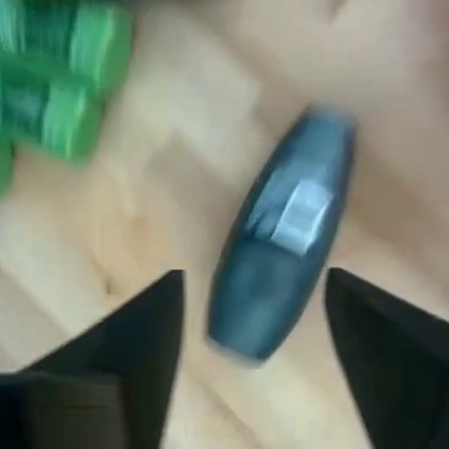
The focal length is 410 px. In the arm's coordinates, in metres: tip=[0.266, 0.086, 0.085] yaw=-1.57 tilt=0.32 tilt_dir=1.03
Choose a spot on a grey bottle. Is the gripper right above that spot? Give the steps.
Grey bottle: pixel (280, 237)
Going straight down, the gripper lands at: (290, 243)
Error right in the picture ≈ -0.004 m
Error up in the picture ≈ 0.002 m
Picture right, in the arm's axes = (cos(yaw), sin(yaw)) = (cos(-1.57), sin(-1.57)) = (0.001, -1.000)
Picture up, in the arm's axes = (-sin(yaw), cos(yaw)) = (1.000, 0.001)
Move = error right * picture right + error up * picture up = -0.004 * (0.001, -1.000) + 0.002 * (1.000, 0.001) = (0.002, 0.004) m
Target = tip + move = (0.266, 0.086) + (0.002, 0.004) = (0.268, 0.090) m
Length of the move = sqrt(0.002^2 + 0.004^2) = 0.004 m
Lined up (within 0.02 m)? 0.004 < 0.02, so yes
